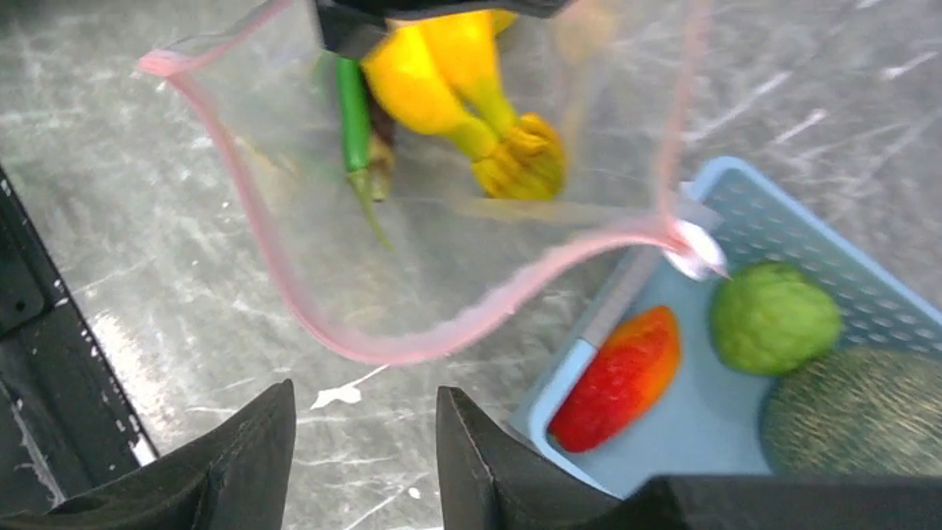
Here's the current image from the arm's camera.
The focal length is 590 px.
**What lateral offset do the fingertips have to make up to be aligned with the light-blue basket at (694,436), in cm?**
22.0 cm to the right

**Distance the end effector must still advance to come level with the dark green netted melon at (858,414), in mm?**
91 mm

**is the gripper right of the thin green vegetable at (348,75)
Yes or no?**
yes

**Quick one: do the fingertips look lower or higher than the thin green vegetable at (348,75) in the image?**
lower

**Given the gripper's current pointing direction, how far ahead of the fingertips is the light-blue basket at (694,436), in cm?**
12.6 cm

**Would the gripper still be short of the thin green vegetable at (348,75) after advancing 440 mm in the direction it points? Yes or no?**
no

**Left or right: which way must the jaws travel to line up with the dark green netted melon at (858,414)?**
right

